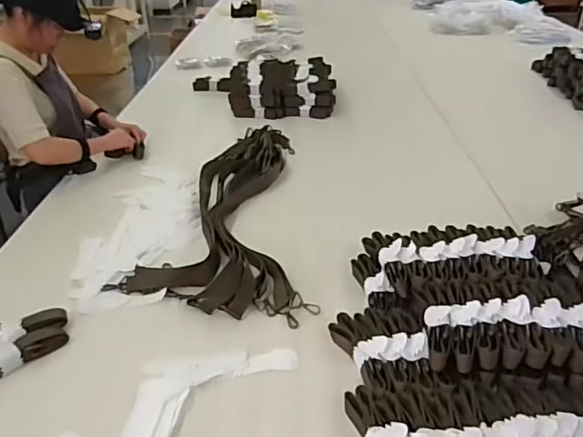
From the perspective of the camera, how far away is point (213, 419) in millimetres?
822

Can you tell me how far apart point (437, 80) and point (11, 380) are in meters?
2.357

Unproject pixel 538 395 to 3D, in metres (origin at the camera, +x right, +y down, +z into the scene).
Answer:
(0.386, 0.276, 0.819)

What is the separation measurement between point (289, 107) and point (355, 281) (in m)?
1.124

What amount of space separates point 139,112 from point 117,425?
156.5 centimetres

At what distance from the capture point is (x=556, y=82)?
7.649 ft

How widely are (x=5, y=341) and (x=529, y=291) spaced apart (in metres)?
0.967

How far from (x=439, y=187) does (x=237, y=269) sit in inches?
26.92

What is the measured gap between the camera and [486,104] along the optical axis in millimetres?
2297

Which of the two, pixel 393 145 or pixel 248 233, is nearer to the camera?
pixel 248 233

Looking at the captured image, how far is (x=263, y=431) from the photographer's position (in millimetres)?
800

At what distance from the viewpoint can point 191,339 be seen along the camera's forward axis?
0.985m

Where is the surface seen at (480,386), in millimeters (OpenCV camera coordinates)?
(301, 267, 836)

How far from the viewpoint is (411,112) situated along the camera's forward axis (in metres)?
2.098

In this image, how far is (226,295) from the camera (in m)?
1.048

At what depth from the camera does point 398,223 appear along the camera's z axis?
130.0 centimetres

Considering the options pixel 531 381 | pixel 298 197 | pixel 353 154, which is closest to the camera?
pixel 531 381

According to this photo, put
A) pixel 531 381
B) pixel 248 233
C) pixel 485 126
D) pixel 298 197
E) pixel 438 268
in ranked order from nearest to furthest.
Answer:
1. pixel 531 381
2. pixel 438 268
3. pixel 248 233
4. pixel 298 197
5. pixel 485 126

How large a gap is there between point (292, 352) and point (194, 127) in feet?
4.070

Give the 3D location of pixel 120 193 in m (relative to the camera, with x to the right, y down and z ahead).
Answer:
(-0.478, -0.070, 1.469)

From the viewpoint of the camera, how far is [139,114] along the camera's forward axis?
2.135 m

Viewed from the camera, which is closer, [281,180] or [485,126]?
[281,180]

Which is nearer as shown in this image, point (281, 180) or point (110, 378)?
point (110, 378)
